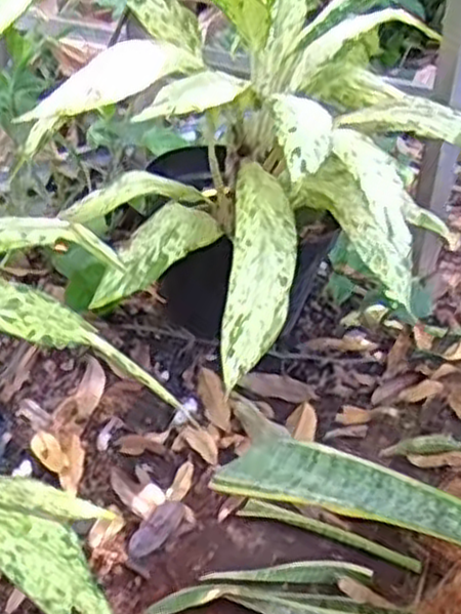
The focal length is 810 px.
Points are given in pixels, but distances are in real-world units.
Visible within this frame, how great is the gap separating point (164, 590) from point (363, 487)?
1.939 feet

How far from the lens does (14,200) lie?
1154mm

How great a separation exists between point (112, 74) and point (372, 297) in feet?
2.06

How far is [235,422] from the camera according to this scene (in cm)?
112.3

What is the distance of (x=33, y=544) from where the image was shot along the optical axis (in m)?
0.61

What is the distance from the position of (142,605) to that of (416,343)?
0.61 metres

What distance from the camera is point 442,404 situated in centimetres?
117.1

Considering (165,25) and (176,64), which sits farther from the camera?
(165,25)

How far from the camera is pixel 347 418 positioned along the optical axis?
116.0 cm

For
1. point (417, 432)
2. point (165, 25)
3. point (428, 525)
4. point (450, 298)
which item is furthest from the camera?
point (450, 298)

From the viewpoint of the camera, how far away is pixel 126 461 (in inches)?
41.45

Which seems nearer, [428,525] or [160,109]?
[428,525]

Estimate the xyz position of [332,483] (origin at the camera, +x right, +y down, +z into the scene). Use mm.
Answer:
(51, 88, 398)

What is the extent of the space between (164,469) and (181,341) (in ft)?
0.75

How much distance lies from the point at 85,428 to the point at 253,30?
0.55 m

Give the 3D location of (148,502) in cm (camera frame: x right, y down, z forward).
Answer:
(-10.5, 24.9, 101.5)

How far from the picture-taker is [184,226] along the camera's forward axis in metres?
0.99

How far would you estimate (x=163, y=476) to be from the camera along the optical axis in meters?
1.04

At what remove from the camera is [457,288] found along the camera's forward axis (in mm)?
1408

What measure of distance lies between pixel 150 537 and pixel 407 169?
103.8 cm

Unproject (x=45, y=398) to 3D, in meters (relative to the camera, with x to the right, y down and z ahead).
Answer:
(-0.259, 0.128, 1.123)

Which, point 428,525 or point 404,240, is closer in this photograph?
point 428,525

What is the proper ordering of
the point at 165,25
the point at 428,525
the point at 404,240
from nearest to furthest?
the point at 428,525 < the point at 404,240 < the point at 165,25
